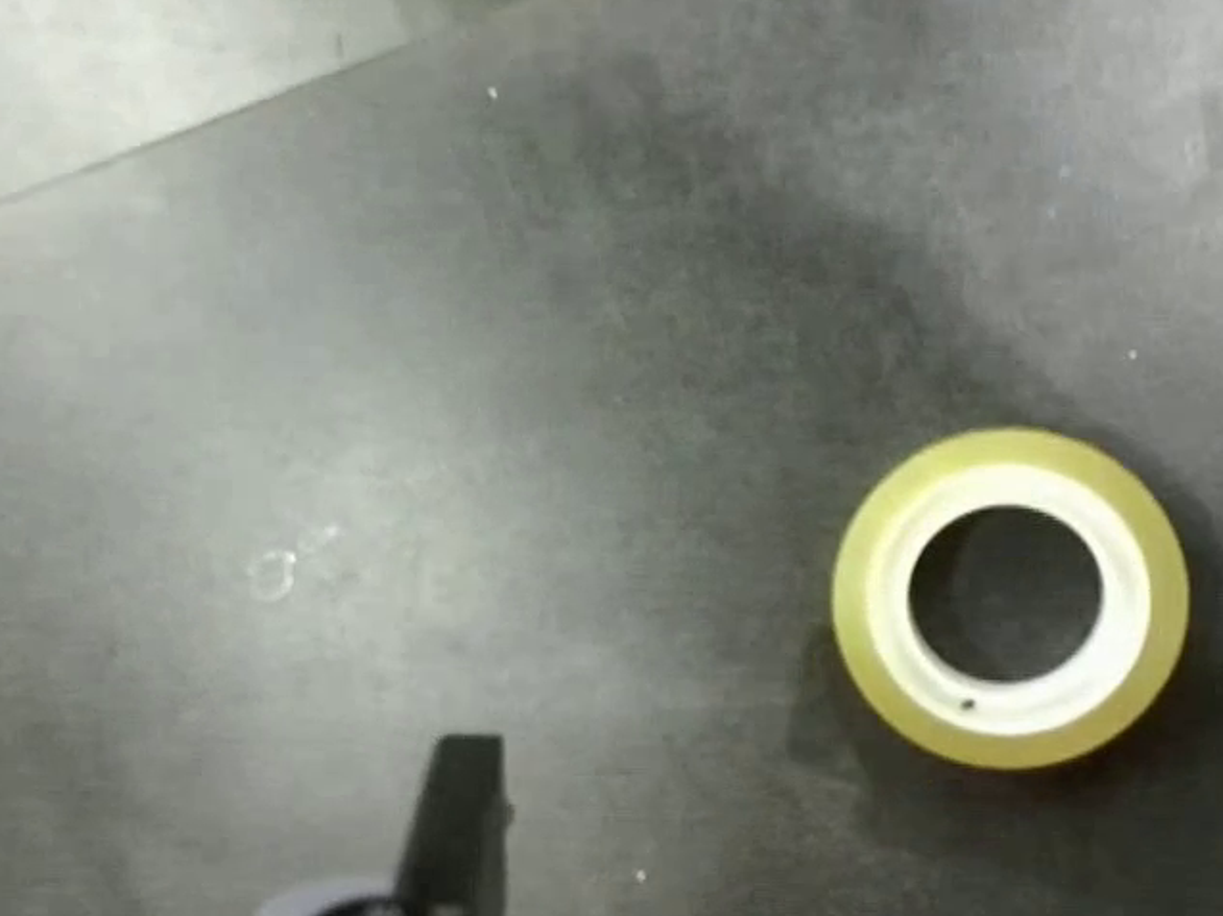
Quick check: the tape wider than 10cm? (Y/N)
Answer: N.
